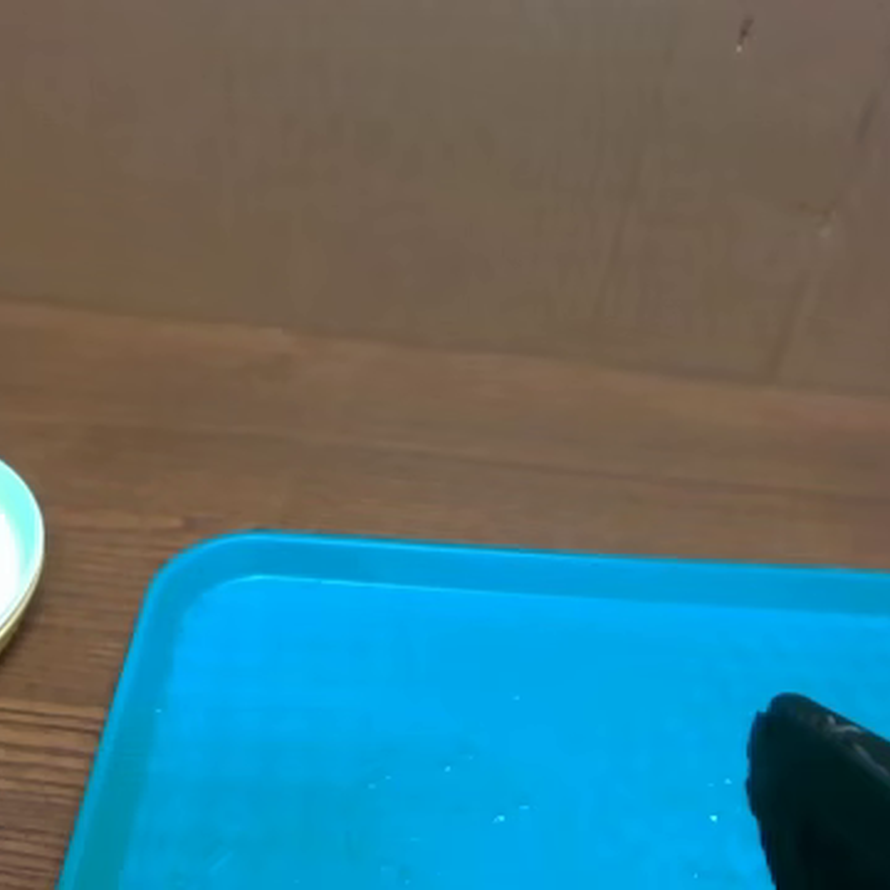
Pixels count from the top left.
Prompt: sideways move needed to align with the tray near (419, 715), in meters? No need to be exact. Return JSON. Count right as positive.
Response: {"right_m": 0.02}

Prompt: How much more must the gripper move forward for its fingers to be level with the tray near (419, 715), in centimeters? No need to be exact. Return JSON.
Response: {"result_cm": 16}

